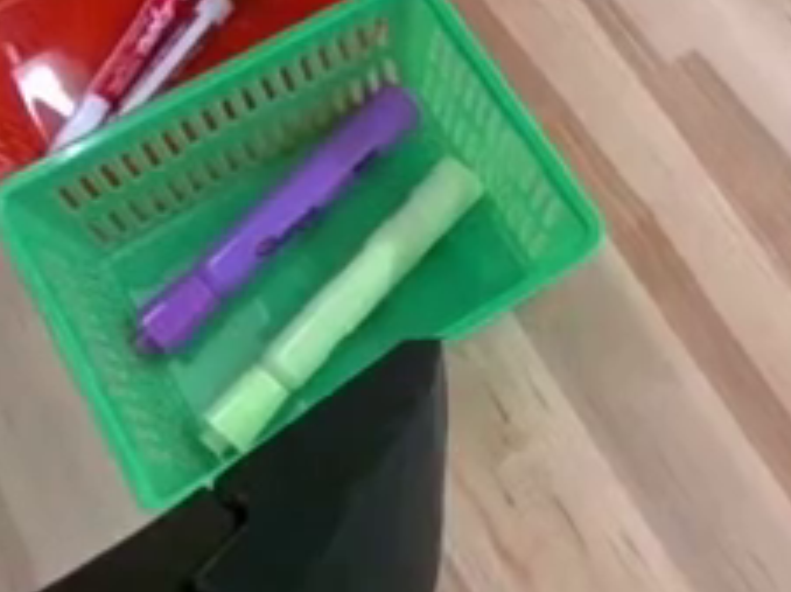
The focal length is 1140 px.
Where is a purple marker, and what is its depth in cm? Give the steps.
Location: (267, 222)
Endpoints: (141, 348), (408, 95)
Size in pixels = √((408 - 141)² + (348 - 95)²) = 368 px
True size ≈ 12.1 cm
Distance from the camera = focal length × true size / size in pixels = 1140 × 12.1 / 368 = 37.5 cm
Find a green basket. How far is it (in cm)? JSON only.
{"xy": [456, 222], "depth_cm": 39.3}
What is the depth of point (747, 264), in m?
0.40
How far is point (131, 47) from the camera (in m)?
0.40
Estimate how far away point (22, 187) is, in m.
0.33
